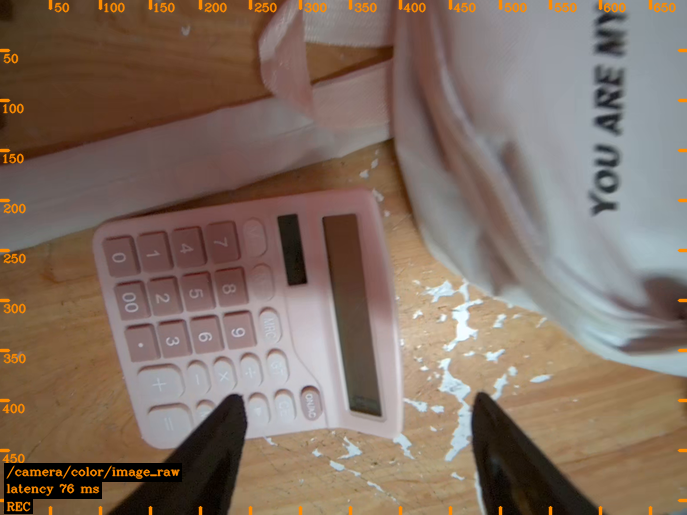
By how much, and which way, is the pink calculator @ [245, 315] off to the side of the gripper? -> Close to 5.4 centimetres to the left.
